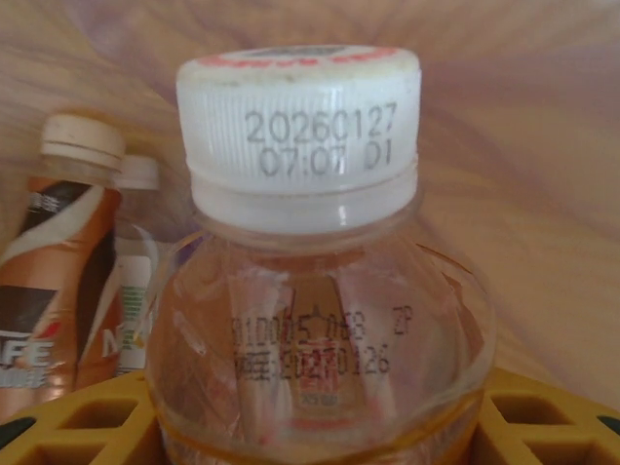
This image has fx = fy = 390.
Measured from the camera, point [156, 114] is seventeen centimetres away.
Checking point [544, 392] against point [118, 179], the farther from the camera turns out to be point [118, 179].
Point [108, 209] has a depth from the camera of seventeen centimetres.
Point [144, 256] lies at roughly twenty centimetres from the camera.
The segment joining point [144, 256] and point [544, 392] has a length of eighteen centimetres.
